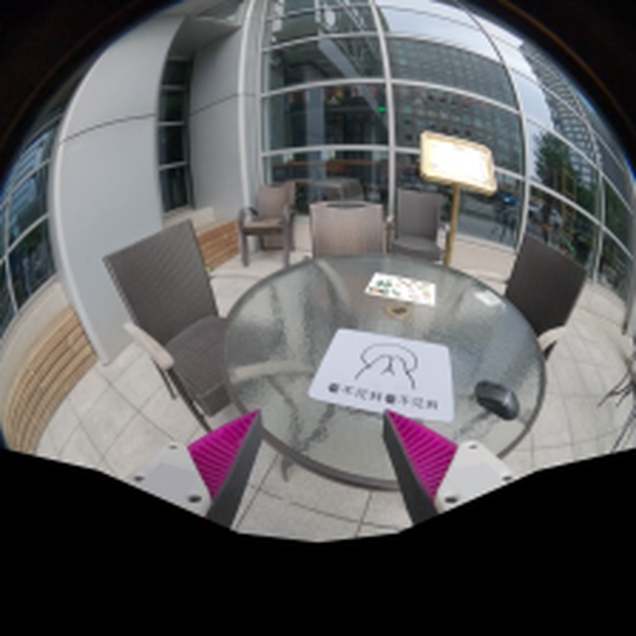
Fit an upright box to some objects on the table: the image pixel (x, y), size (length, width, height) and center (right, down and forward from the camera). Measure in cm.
1. black computer mouse: [495, 398], [11.3, 4.7, 4.4], [33.6, 15.9, 35.4] cm

